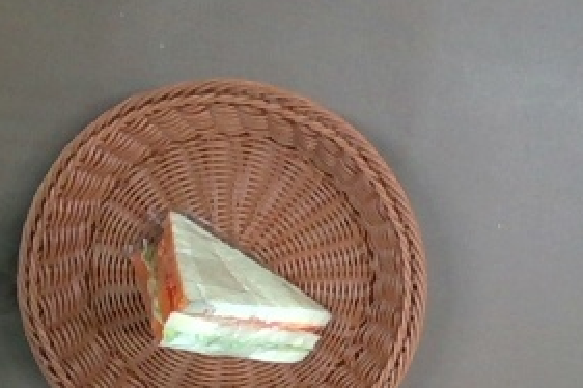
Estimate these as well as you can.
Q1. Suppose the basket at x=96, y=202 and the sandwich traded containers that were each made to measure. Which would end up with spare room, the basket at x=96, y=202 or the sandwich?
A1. the sandwich

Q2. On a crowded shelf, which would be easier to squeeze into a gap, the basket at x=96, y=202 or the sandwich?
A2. the sandwich

